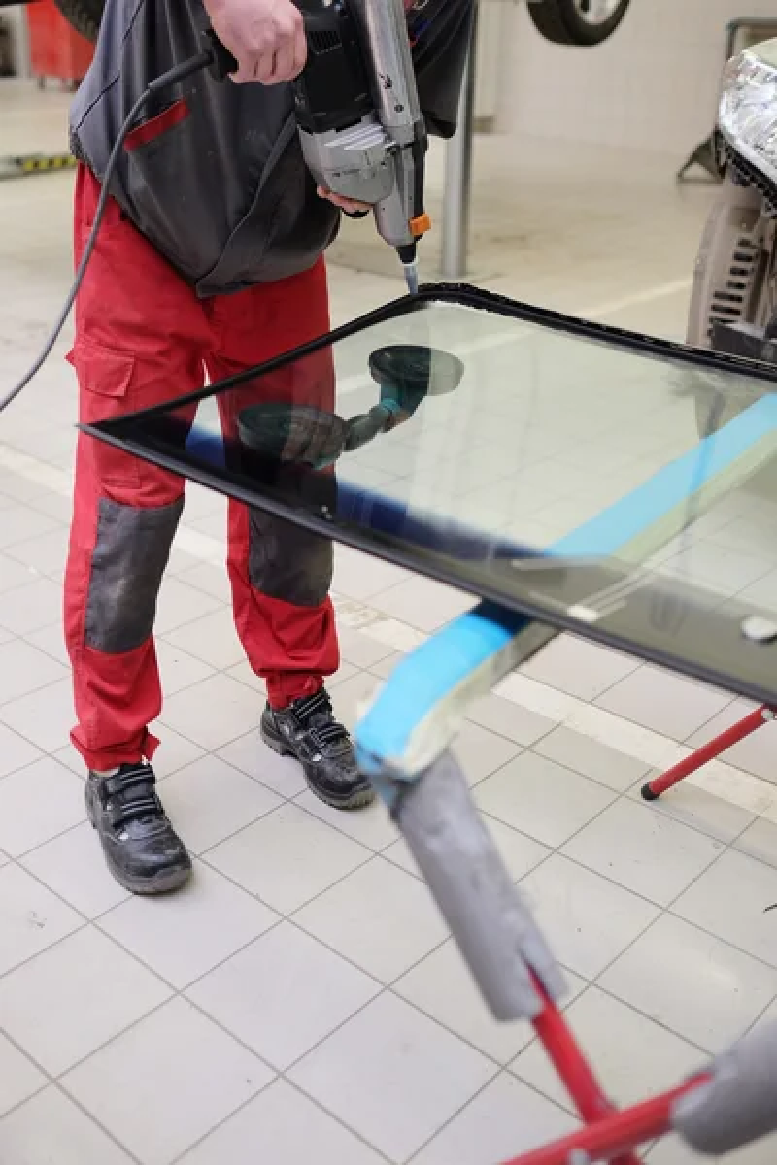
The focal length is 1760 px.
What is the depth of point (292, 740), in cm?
350.8
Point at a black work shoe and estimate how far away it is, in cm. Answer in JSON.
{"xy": [136, 832], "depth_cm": 320.8}
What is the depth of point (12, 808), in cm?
338.8
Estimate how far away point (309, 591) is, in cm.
343.2
